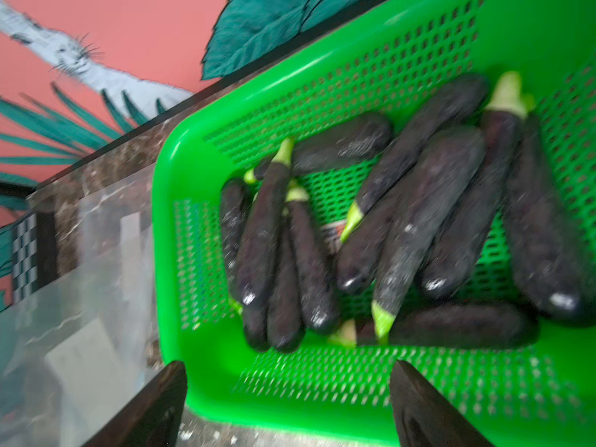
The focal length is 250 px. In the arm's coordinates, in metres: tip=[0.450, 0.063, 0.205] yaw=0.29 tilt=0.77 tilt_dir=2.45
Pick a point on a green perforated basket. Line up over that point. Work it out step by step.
Green perforated basket: pixel (194, 155)
Going straight down, the gripper lands at: (369, 312)
Error right in the image ≈ -0.166 m
Error up in the image ≈ 0.152 m
Image right, in the arm's axes = (cos(yaw), sin(yaw)) = (cos(0.29), sin(0.29)) = (0.958, 0.286)
Image up, in the arm's axes = (-sin(yaw), cos(yaw)) = (-0.286, 0.958)
Move = error right * image right + error up * image up = -0.166 * (0.958, 0.286) + 0.152 * (-0.286, 0.958) = (-0.203, 0.098) m
New position = tip + move = (0.450, 0.063) + (-0.203, 0.098) = (0.247, 0.161) m
Length of the move = sqrt((-0.203)^2 + 0.098^2) = 0.225 m
Lined up before the move (within 0.02 m)? 0.225 >= 0.02, so no
